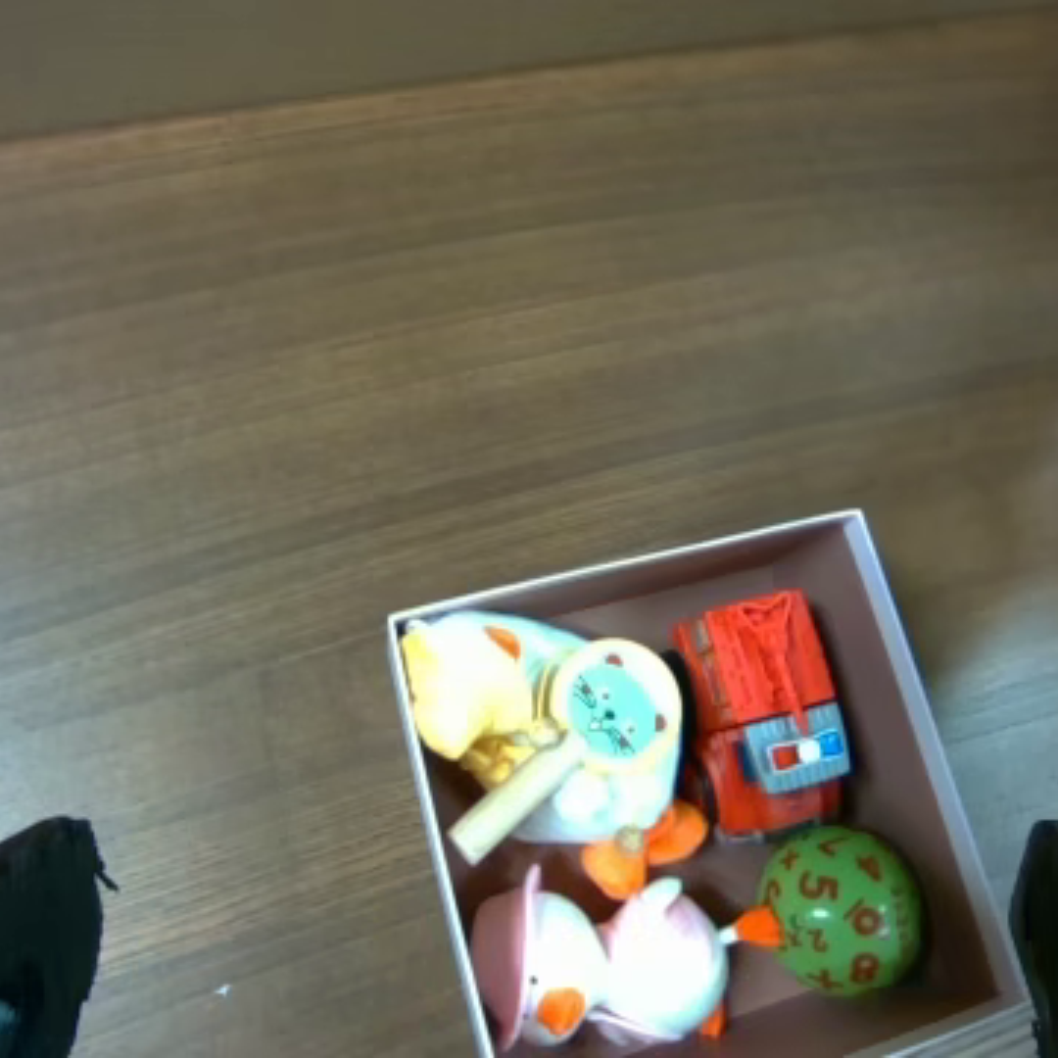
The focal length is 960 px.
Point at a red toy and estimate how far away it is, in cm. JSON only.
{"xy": [774, 739], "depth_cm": 36.9}
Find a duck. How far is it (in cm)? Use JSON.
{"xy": [630, 974], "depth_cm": 35.7}
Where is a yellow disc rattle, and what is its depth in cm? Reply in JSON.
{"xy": [609, 709], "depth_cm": 35.1}
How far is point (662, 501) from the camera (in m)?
0.46
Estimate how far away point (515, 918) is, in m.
0.35
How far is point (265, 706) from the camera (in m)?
0.41
